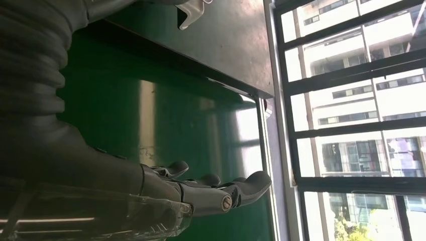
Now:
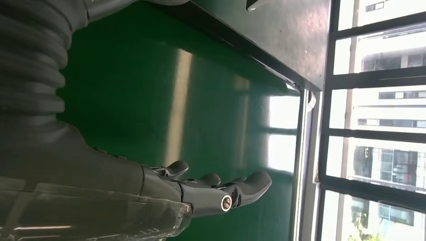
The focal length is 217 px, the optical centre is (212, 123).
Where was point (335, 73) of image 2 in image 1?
[290, 80]
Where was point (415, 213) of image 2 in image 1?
[386, 196]
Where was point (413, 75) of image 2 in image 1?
[355, 72]
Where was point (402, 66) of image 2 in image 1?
[345, 66]
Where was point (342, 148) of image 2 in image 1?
[311, 148]
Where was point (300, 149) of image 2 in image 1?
[266, 158]
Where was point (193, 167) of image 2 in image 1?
hidden
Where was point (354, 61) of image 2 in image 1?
[305, 67]
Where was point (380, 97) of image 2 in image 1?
[334, 97]
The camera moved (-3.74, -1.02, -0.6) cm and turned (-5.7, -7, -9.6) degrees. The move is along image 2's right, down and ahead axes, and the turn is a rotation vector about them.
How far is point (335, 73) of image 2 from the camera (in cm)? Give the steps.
Same point in image 1: (290, 80)
Lens distortion: small
Corrected for the turn = (290, 80) rotated by (5.7, 7, 9.6) degrees = (332, 71)
Shift in x = 332 - 335 = -3 px, too small to triangulate
Estimated depth ≈ 273.1 cm
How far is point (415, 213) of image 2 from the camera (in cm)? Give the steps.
Same point in image 1: (386, 196)
Lens distortion: small
Corrected for the turn = (386, 196) rotated by (5.7, 7, 9.6) degrees = (412, 211)
Shift in x = 412 - 415 = -3 px, too small to triangulate
Estimated depth ≈ 199.5 cm
